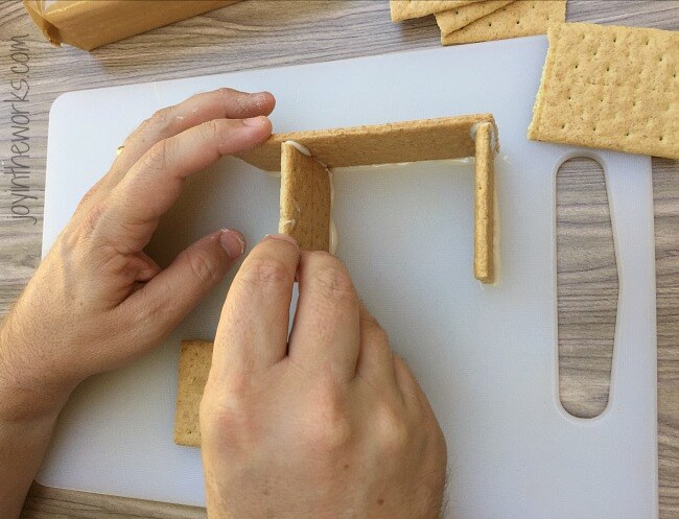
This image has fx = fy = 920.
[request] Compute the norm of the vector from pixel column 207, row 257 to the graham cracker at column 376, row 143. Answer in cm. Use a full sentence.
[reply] From pixel column 207, row 257 to the graham cracker at column 376, row 143 it is 10.7 cm.
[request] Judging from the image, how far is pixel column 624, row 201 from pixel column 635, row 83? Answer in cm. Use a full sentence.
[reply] The distance from pixel column 624, row 201 to pixel column 635, row 83 is 5.6 cm.
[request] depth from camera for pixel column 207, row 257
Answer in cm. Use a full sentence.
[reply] As far as I can tell, pixel column 207, row 257 is 46.6 cm from the camera.
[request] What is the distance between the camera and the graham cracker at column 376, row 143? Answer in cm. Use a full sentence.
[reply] From the lens, the graham cracker at column 376, row 143 is about 42.8 cm away.
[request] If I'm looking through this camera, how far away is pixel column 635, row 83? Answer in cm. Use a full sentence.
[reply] Along the camera's viewing axis, pixel column 635, row 83 is 43.3 cm out.
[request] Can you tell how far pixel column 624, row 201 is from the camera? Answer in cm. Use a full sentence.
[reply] The distance from the camera to pixel column 624, row 201 is 44.0 cm.
